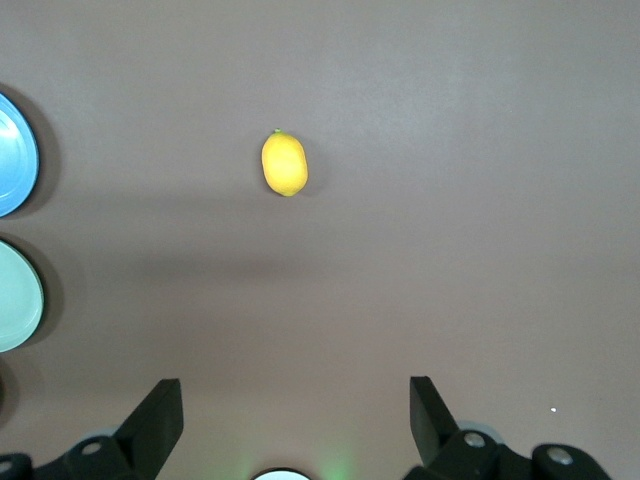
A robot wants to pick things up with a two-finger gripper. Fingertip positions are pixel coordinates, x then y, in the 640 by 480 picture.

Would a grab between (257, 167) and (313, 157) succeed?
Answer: Yes

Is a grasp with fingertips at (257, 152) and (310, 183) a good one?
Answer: Yes

